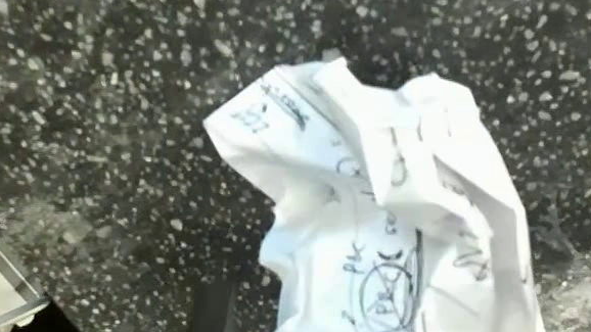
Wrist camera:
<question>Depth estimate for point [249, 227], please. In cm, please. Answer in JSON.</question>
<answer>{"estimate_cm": 21.5}</answer>
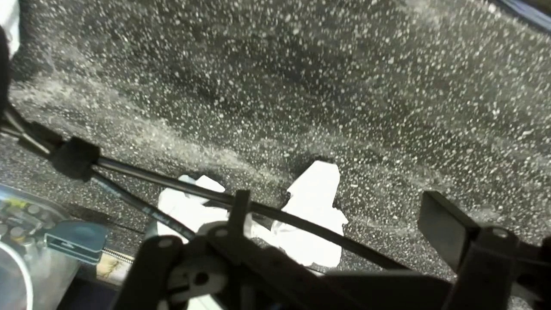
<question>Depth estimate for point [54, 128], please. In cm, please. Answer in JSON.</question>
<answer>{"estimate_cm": 31.2}</answer>
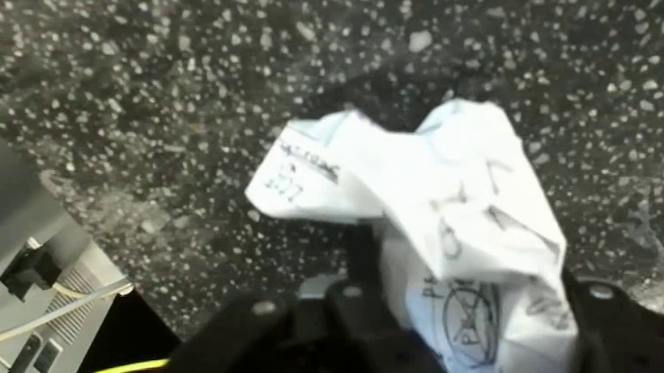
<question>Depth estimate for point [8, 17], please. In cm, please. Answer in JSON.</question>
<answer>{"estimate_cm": 14.0}</answer>
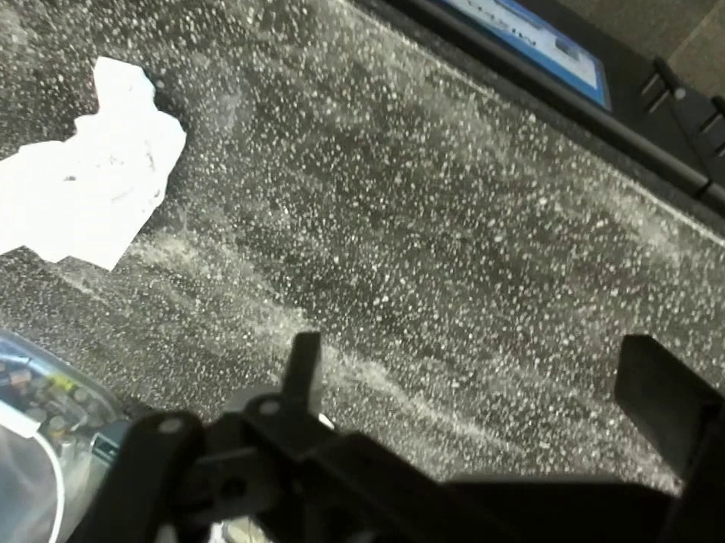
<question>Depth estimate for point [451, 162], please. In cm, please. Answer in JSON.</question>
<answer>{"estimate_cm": 29.1}</answer>
